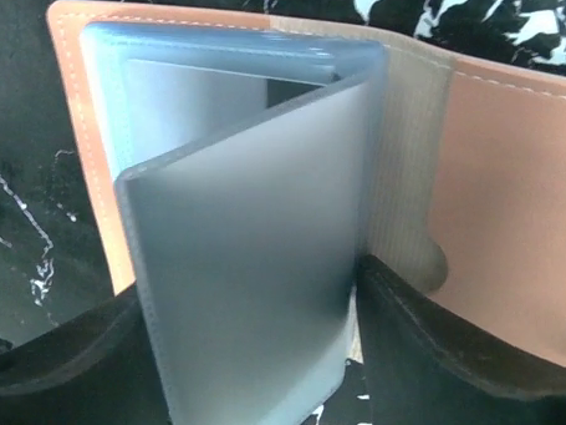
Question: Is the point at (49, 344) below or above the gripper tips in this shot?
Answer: below

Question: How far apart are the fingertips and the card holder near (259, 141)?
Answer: 2.6 inches

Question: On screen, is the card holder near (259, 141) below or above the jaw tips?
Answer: above

